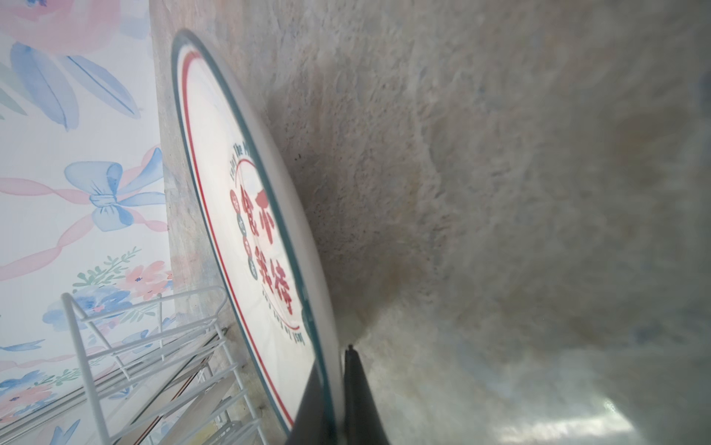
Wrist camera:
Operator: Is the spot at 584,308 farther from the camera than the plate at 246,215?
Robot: No
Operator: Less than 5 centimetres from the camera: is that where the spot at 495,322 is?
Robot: No
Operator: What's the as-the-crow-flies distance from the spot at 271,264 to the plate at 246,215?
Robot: 0.032 metres
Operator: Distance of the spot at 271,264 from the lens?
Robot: 0.141 metres
